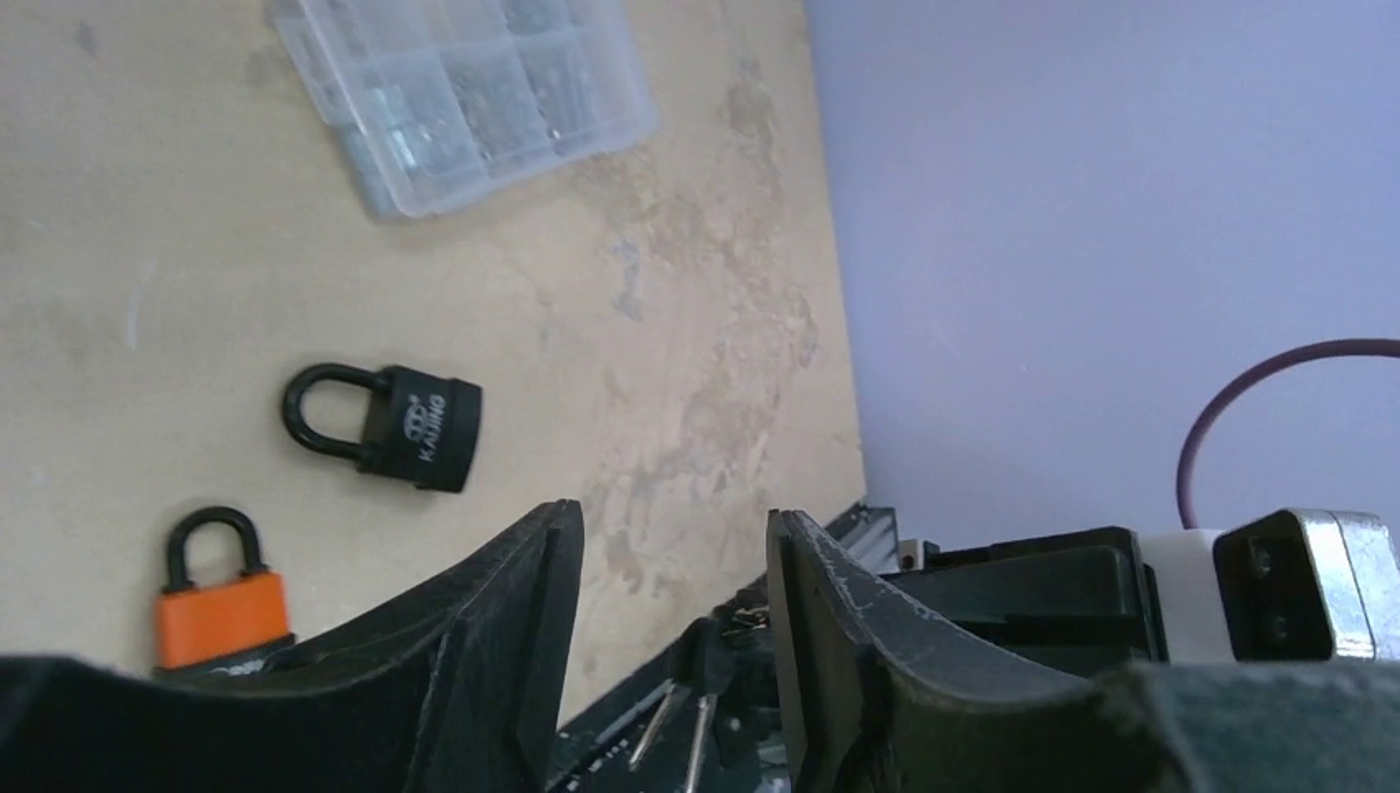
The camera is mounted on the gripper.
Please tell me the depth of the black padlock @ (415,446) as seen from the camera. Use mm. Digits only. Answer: 333
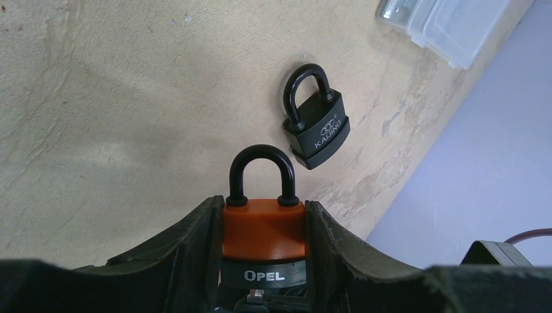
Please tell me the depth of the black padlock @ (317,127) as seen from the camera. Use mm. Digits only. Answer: 217
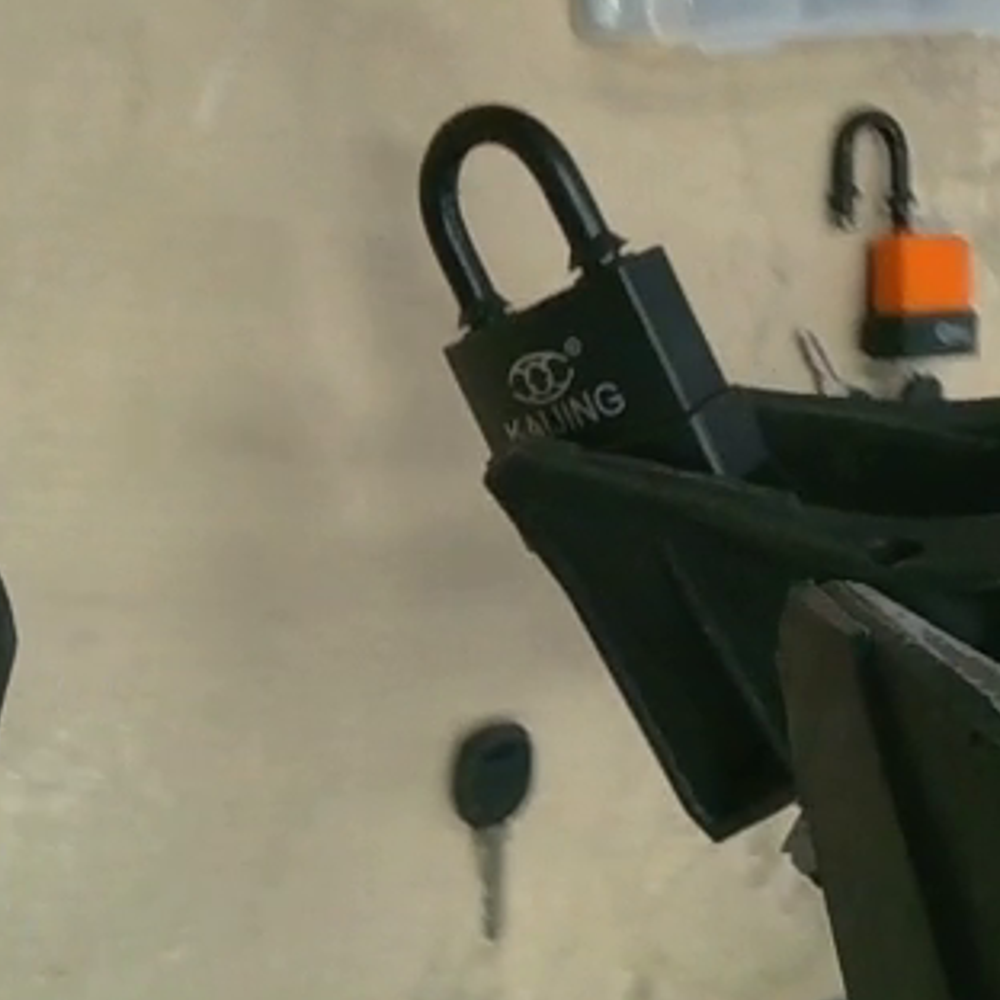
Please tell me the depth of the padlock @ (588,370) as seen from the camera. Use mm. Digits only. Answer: 266
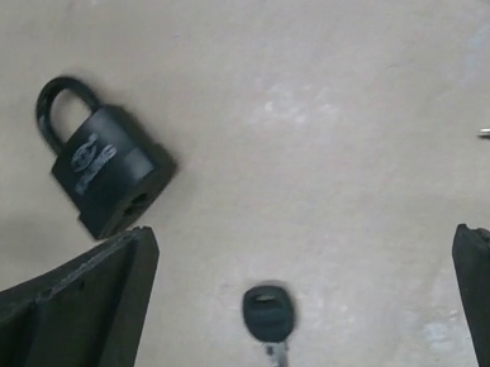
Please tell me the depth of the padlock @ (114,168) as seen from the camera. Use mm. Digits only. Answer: 271
